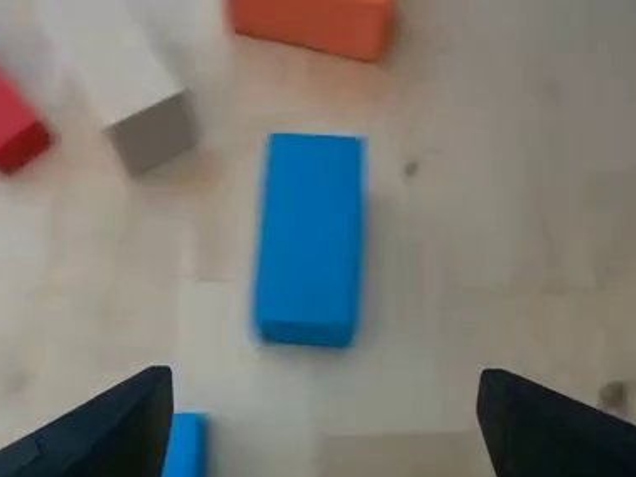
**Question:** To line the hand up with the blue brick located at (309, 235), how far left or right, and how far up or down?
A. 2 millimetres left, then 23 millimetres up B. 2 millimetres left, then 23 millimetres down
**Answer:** A

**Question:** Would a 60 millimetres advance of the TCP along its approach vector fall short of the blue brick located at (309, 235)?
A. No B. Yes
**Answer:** A

